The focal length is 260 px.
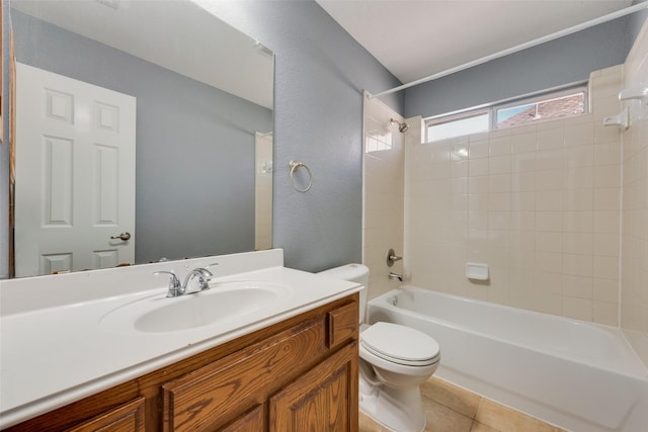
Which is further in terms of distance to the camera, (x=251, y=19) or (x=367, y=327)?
(x=367, y=327)

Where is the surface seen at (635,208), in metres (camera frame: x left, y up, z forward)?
(-1.71, 0.04, 1.42)

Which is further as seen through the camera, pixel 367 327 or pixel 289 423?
pixel 367 327

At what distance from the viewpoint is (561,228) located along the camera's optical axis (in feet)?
6.03

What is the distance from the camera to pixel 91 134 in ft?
2.77

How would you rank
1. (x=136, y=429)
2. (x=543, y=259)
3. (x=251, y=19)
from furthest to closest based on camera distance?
(x=543, y=259) → (x=251, y=19) → (x=136, y=429)

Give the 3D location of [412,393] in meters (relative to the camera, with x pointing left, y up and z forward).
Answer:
(-0.47, -0.94, 1.37)

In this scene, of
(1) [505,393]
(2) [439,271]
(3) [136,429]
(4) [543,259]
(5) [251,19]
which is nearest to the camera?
(3) [136,429]

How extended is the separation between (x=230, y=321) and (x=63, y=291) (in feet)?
1.81

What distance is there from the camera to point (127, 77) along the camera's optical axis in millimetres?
918

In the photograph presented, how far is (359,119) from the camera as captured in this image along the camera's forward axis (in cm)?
196

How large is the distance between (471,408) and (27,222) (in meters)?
2.14

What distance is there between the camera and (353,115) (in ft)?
6.22

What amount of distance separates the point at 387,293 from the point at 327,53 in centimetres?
187

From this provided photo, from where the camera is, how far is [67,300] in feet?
2.51

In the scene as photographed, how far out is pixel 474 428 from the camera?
1344mm

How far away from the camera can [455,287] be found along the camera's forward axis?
7.39 ft

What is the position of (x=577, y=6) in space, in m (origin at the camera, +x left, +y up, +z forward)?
(-1.55, 1.28, 1.58)

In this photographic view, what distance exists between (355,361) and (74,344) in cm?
83

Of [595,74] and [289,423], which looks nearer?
[289,423]

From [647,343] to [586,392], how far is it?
1.25ft

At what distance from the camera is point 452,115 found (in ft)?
7.84

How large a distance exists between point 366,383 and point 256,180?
1.35 m
